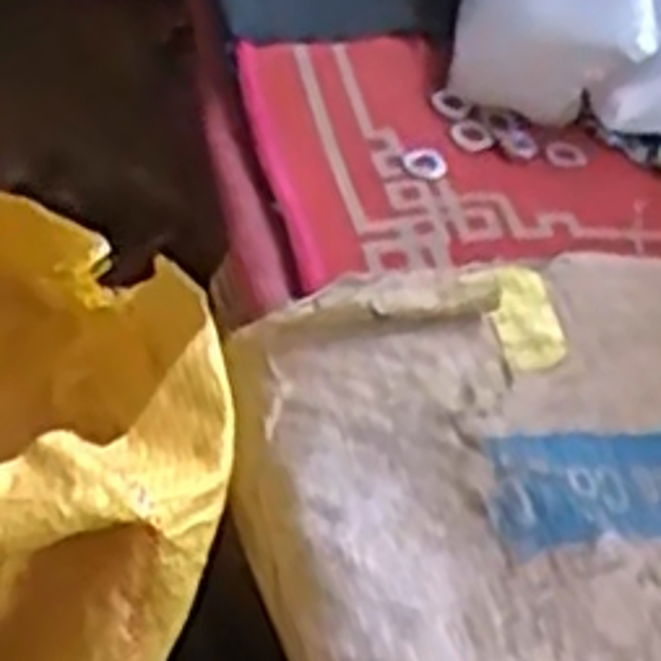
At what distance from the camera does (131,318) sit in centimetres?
50.5

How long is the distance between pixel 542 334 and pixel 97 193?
3.035 ft

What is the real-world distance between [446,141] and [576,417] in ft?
0.41

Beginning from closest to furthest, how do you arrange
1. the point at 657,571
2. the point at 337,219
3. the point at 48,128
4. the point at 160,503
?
the point at 160,503
the point at 657,571
the point at 337,219
the point at 48,128

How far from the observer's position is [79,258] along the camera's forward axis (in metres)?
0.50

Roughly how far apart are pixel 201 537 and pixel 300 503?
0.150 feet

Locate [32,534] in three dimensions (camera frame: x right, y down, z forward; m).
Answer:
(-0.082, 0.056, 0.417)

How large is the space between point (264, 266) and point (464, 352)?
7.8cm

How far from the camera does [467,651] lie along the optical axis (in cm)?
45.3

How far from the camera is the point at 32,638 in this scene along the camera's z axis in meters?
0.46

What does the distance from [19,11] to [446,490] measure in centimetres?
90.0

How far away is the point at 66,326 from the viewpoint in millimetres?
547

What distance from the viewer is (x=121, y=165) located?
4.527 ft

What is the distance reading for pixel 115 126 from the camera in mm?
1361

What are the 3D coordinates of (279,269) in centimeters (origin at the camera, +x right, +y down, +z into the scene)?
(-1.8, -2.1, 52.9)

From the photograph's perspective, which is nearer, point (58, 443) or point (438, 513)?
point (58, 443)

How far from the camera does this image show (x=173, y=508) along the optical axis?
1.400 feet

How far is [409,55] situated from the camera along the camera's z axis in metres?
0.59

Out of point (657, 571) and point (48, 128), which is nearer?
point (657, 571)

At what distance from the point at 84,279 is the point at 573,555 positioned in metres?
0.18

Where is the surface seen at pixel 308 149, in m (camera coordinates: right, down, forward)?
(-0.008, -0.066, 0.554)

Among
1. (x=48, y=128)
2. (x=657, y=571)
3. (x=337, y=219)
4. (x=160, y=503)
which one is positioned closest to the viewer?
(x=160, y=503)

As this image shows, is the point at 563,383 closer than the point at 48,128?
Yes
